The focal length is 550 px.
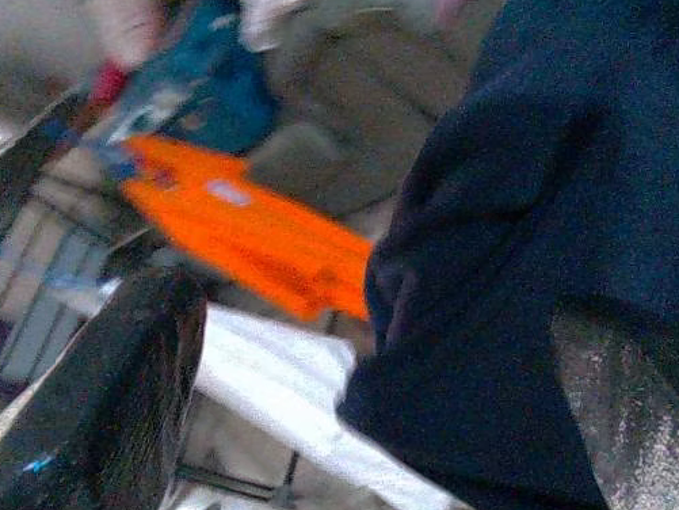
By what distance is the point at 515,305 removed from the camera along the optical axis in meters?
0.125

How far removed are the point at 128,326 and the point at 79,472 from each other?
0.021m

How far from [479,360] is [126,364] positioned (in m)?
0.089

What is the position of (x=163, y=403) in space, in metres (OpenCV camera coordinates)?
(-0.024, 0.020, 0.074)

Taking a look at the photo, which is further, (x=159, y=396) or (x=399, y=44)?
(x=399, y=44)

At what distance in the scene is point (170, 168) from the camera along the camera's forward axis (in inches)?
35.49

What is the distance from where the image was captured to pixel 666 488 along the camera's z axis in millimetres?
68

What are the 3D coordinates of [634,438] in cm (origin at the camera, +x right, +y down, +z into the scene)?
(4.2, 2.6, 7.5)

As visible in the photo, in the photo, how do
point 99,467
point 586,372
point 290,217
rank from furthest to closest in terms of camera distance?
point 290,217 > point 586,372 > point 99,467

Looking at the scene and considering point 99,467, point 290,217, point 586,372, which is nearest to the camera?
point 99,467

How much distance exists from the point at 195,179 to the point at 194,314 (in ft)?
2.799

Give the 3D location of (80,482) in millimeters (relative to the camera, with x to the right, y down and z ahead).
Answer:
(-27, 24, 57)

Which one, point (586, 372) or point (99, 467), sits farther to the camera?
point (586, 372)

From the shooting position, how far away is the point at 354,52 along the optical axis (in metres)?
1.026

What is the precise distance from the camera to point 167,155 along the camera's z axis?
906 millimetres

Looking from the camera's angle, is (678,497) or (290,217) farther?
(290,217)

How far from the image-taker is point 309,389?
0.848 metres

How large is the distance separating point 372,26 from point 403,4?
0.218 feet

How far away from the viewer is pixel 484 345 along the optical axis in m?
0.129

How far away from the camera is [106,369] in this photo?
64 millimetres

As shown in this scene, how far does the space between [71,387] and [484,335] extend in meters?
0.093

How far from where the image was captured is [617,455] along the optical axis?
3.13 inches
